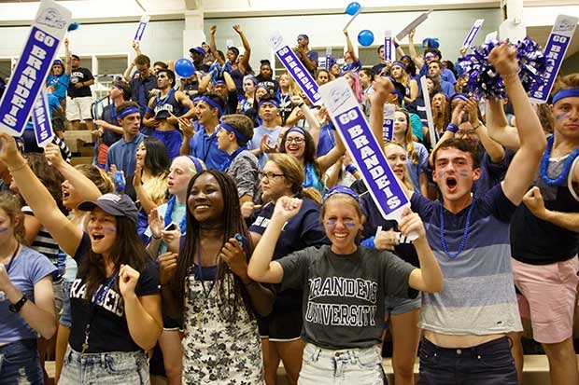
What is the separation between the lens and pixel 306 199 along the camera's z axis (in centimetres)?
329

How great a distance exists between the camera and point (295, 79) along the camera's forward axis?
4824 millimetres

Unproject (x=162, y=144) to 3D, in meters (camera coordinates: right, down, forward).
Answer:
(-1.02, -0.38, 4.58)

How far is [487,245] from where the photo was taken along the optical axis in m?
2.46

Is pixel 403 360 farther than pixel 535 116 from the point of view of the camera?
Yes

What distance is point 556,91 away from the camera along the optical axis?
3.18m

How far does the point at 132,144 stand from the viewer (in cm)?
565

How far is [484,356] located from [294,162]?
1.48 metres

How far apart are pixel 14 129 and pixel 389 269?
1.79 m

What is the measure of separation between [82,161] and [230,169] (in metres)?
5.42

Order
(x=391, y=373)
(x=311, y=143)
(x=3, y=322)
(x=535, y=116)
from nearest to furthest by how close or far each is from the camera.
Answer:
(x=535, y=116) → (x=3, y=322) → (x=391, y=373) → (x=311, y=143)

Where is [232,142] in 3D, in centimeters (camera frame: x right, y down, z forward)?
(-48, -42, 479)

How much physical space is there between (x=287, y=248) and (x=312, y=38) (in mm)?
13506

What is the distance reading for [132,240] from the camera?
2660 millimetres

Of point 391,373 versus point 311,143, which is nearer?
point 391,373

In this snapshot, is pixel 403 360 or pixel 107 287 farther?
pixel 403 360

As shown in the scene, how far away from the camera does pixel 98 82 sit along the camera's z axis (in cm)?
1566

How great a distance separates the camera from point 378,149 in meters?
2.43

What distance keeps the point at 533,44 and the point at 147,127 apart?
491 centimetres

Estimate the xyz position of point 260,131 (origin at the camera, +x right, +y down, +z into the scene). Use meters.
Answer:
(-0.30, -0.62, 5.88)

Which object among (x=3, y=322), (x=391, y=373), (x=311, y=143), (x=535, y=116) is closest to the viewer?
(x=535, y=116)

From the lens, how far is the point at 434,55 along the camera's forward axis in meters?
8.98

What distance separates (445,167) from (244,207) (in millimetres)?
1478
